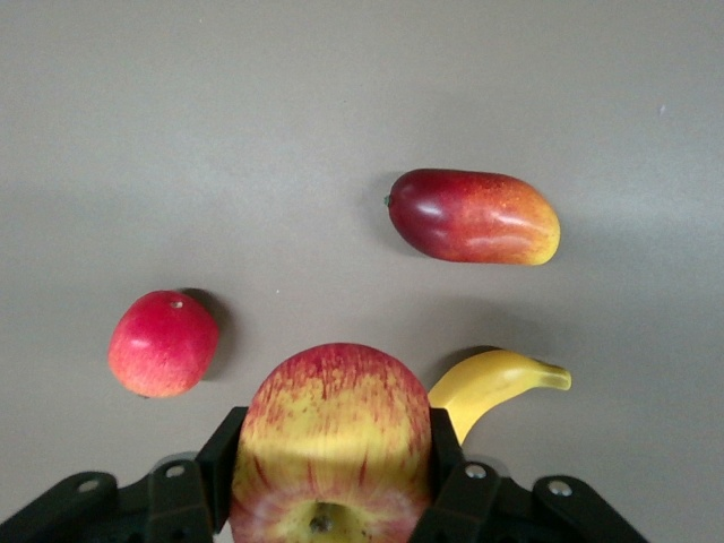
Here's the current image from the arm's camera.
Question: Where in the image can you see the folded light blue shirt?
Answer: I can't spot any folded light blue shirt.

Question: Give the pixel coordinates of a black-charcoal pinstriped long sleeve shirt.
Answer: No black-charcoal pinstriped long sleeve shirt in view, so I can't say.

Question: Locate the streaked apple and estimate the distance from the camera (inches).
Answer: x=332, y=437, 4.7 inches

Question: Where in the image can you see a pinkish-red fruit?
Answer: x=163, y=343

